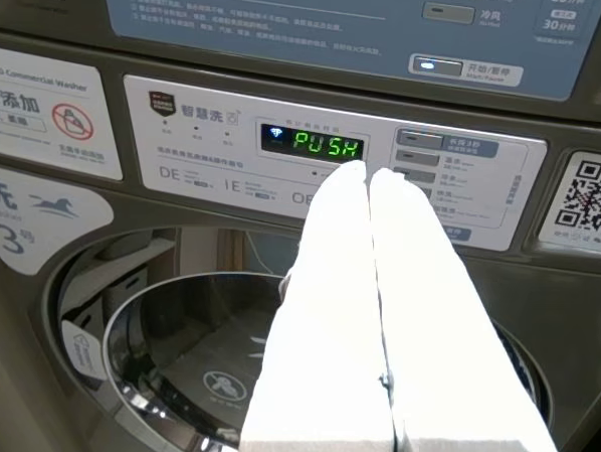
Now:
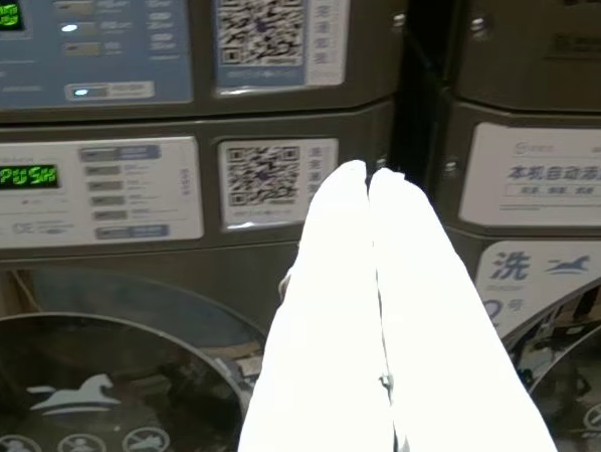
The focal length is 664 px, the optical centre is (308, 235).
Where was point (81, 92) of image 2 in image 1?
[428, 65]
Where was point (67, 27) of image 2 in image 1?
out of view
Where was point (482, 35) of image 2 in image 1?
out of view
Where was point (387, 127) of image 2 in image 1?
out of view
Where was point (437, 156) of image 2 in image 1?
out of view
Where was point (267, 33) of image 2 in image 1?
out of view
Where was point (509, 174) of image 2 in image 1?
out of view
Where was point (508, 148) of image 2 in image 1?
out of view
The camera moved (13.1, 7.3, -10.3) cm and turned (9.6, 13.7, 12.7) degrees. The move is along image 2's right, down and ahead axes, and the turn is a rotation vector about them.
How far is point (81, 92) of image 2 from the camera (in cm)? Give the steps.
Same point in image 1: (428, 65)
Lens distortion: small
Without the rotation = (428, 65) rotated by (-9.6, -13.7, -12.7) degrees = (241, 176)
Parallax in x = 241 - 81 = 160 px
Pixels from centre = 241 - 308 = -67 px
Depth = (focal length * move right - pixels from centre * move ahead) / parallax = (664 * 13.1 - (-67) * (-10.3)) / 160 = (8698.4 - 690.1) / 160 = 8008.3 / 160 = 50.1 cm
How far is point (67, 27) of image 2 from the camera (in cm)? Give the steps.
Same point in image 1: out of view, so can't triangulate
Depth ~ 46.7 cm
